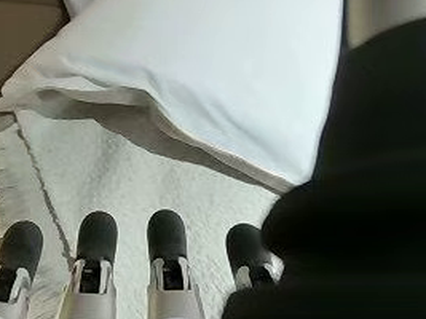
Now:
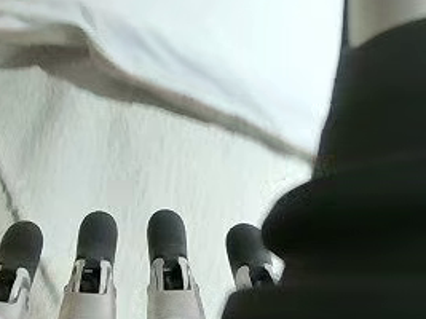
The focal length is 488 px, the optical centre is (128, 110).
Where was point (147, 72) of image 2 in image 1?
[204, 135]
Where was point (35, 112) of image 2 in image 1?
[92, 163]
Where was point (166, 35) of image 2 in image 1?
[223, 102]
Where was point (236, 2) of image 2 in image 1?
[283, 71]
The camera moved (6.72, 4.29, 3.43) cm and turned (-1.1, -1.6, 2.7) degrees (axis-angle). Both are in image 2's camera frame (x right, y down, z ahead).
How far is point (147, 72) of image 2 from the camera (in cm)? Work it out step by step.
In image 1: (204, 135)
Lens distortion: small
With the camera's turn undone = (204, 135) rotated by (1.1, 1.6, -2.7) degrees = (219, 122)
Shift in x = 219 - 147 = 72 px
Pixels from centre = 219 - 128 = 91 px
Depth = (focal length * move right - pixels from centre * move ahead) / shift = (488 * 6.72 - 91 * 3.43) / 72 = (3279.36 - 312.13) / 72 = 2967.23 / 72 = 41.2 cm
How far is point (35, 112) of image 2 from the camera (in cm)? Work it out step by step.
In image 1: (92, 163)
Lens distortion: small
With the camera's turn undone = (92, 163) rotated by (1.1, 1.6, -2.7) degrees = (108, 155)
Shift in x = 108 - 35 = 73 px
Pixels from centre = 108 - 128 = -20 px
Depth = (focal length * move right - pixels from centre * move ahead) / shift = (488 * 6.72 - (-20) * 3.43) / 73 = (3279.36 - (-68.6)) / 73 = 3347.96 / 73 = 45.9 cm
